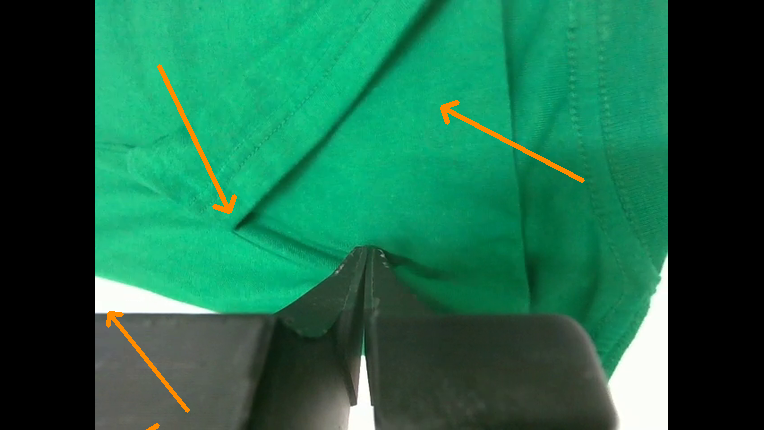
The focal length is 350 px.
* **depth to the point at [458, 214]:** 5.1in
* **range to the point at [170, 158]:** 6.2in
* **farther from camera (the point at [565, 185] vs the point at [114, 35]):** the point at [114, 35]
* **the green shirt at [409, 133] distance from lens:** 5.0in
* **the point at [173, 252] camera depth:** 7.1in
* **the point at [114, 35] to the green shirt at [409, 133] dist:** 5.5in
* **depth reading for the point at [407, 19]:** 4.5in
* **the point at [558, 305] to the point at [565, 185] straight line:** 1.7in
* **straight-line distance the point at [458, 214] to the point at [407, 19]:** 2.7in
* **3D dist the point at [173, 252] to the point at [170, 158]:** 2.1in
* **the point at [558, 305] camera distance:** 4.9in
